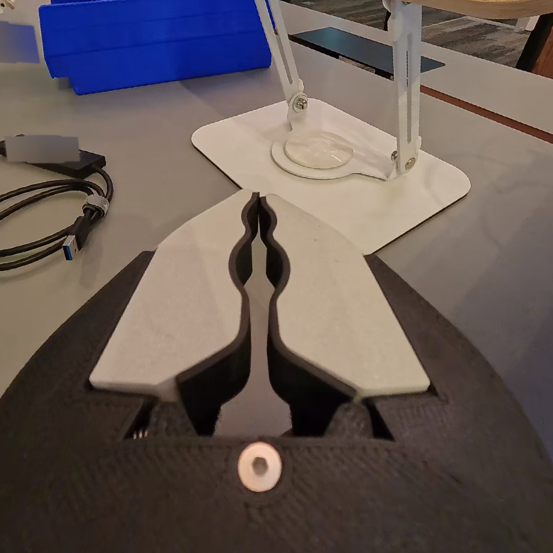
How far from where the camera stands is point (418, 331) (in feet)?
0.260

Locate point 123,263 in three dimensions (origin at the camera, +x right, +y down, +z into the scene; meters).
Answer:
(-0.104, -0.011, 0.238)

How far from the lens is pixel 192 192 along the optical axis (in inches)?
11.32

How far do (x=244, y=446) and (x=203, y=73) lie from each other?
500mm

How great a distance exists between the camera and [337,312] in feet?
0.270

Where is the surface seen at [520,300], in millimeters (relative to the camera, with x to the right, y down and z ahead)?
(145, 12, 228)

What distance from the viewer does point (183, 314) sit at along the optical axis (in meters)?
0.079

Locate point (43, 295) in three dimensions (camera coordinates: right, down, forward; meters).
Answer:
(-0.145, 0.010, 0.220)

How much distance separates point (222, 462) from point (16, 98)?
529mm

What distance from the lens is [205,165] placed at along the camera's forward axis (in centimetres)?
31.4

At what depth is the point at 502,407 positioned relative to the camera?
2.69 inches

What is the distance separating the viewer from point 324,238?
0.102 m

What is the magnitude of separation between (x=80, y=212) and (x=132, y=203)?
0.131ft

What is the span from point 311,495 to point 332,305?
3.8 cm

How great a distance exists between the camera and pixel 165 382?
0.068 m

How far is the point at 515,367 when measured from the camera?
0.201 m

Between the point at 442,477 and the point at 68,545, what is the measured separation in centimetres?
4.9
